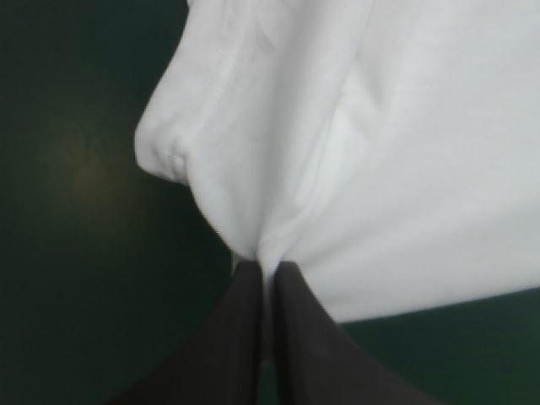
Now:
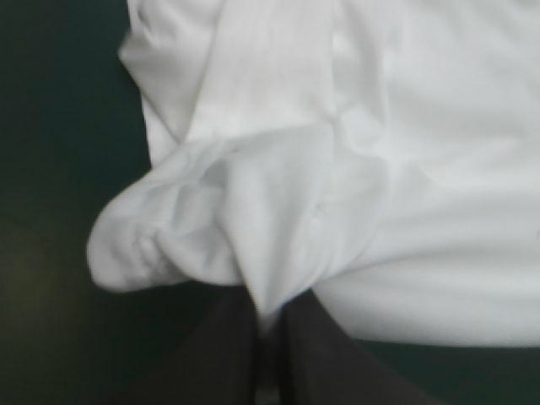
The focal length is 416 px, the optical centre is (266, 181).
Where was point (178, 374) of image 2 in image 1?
on the gripper
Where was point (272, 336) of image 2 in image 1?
on the gripper
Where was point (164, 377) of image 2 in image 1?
on the gripper
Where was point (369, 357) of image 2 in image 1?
on the gripper
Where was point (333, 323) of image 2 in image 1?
on the gripper
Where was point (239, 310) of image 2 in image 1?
on the gripper
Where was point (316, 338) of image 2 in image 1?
on the gripper
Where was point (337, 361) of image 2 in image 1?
on the gripper
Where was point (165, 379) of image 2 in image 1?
on the gripper
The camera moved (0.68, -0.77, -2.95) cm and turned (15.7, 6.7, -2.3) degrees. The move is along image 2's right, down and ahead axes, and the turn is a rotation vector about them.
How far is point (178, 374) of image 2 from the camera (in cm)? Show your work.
Match in image 1: it moves with the camera, so can't triangulate
Estimated depth ≈ 6.6 cm
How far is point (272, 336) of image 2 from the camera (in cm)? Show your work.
Match in image 1: it moves with the camera, so can't triangulate
Estimated depth ≈ 10.0 cm
